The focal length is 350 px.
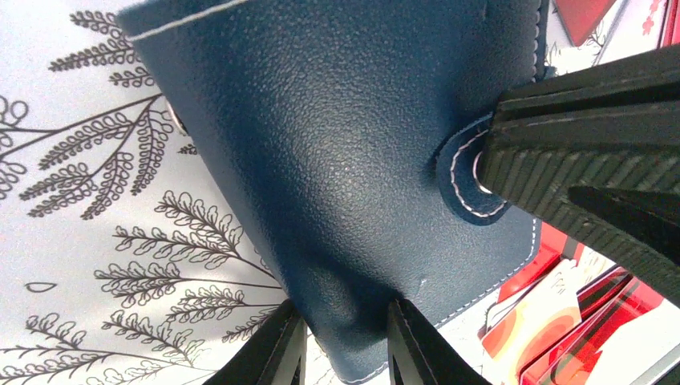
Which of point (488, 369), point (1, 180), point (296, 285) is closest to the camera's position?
point (1, 180)

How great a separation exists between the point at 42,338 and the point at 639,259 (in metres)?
0.12

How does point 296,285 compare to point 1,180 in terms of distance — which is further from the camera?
point 296,285

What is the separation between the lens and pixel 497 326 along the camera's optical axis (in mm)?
150

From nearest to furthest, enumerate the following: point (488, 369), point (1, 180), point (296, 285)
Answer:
point (1, 180) → point (296, 285) → point (488, 369)

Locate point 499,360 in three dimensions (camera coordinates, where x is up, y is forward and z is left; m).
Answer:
(-0.082, 0.166, -0.076)

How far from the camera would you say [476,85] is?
74 mm

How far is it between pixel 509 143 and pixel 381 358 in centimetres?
7.0

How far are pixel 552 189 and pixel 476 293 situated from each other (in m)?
0.05

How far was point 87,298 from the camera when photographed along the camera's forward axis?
70mm

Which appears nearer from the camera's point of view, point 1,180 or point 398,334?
point 1,180

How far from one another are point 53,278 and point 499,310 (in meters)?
0.15

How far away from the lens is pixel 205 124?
0.06 metres

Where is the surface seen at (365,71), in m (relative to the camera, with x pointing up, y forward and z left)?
(0.022, 0.063, -0.004)

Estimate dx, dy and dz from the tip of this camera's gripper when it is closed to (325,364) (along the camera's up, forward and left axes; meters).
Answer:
(-0.021, 0.016, 0.007)

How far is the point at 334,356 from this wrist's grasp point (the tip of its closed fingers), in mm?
11

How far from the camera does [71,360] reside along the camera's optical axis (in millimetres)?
73

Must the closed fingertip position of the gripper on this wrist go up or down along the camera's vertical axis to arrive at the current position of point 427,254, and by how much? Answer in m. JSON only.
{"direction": "up", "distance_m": 0.018}

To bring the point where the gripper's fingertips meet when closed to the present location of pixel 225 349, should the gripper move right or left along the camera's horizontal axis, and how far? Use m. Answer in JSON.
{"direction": "left", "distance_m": 0.032}

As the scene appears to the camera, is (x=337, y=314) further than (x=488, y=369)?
No

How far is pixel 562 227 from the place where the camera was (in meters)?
0.07

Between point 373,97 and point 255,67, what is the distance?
0.02 meters

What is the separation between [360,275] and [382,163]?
0.090 feet

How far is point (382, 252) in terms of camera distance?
81 millimetres

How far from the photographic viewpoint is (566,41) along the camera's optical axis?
0.10 meters

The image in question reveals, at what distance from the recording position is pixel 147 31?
0.162 feet

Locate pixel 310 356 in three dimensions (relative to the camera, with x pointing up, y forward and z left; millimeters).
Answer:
(-50, 105, 9)
